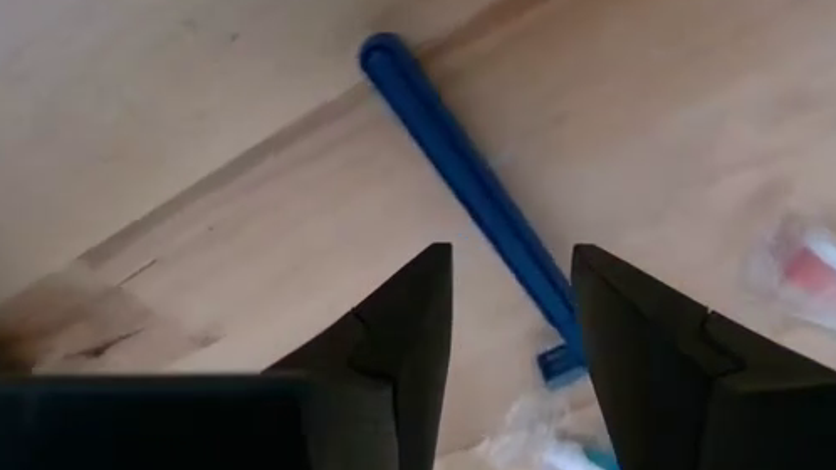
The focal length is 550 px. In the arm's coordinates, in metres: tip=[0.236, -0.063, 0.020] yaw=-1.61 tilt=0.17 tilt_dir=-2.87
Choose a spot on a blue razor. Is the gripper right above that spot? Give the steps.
Blue razor: pixel (465, 193)
Where the gripper would land: (501, 199)
Offset right in the picture ≈ -0.009 m
Offset up in the picture ≈ 0.002 m
Picture right, in the arm's axes = (cos(yaw), sin(yaw)) = (cos(-1.61), sin(-1.61)) = (-0.039, -0.999)
Picture up, in the arm's axes = (-sin(yaw), cos(yaw)) = (0.999, -0.039)
Move = offset right * picture right + offset up * picture up = -0.009 * (-0.039, -0.999) + 0.002 * (0.999, -0.039) = (0.002, 0.009) m
Target = tip + move = (0.236, -0.063) + (0.002, 0.009) = (0.238, -0.054) m
Length of the move = sqrt(0.002^2 + 0.009^2) = 0.009 m
Lined up (within 0.02 m)? 0.009 < 0.02, so yes
